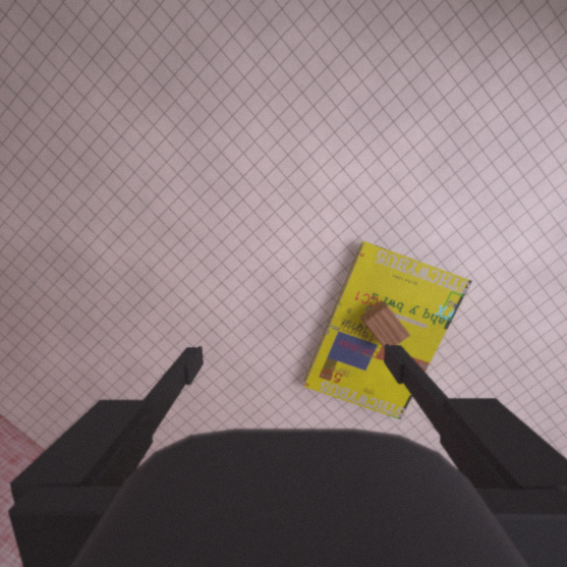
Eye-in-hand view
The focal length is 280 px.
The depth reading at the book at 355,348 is 32.6 cm.
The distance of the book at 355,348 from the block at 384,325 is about 4.8 cm.
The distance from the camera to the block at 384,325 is 29.7 cm.
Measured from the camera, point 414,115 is 28.6 cm away.
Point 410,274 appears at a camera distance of 30.6 cm.
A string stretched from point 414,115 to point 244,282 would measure 24.8 cm.
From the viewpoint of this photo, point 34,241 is 32.3 cm away.
